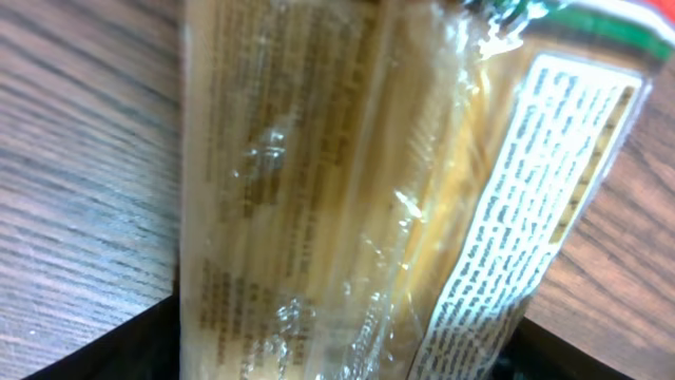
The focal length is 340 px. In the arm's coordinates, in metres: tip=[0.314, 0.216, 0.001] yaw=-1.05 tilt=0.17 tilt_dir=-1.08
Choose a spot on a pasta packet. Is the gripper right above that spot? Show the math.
Pasta packet: at (408, 125)
Going straight down, the gripper lands at: (333, 314)
Gap right in the image ≈ 0.013 m
Gap up in the image ≈ 0.055 m
Image right, in the arm's axes = (cos(yaw), sin(yaw)) = (cos(-1.05), sin(-1.05)) = (0.498, -0.867)
Image up, in the arm's axes = (-sin(yaw), cos(yaw)) = (0.867, 0.498)
Move = gap right · image right + gap up · image up = 0.013 · (0.498, -0.867) + 0.055 · (0.867, 0.498) = (0.054, 0.016) m
Goal = tip + move = (0.314, 0.216) + (0.054, 0.016) = (0.368, 0.232) m
Distance to move = √(0.054² + 0.016²) = 0.056 m
Lined up (within 0.02 m)? 0.056 ≥ 0.02, so no
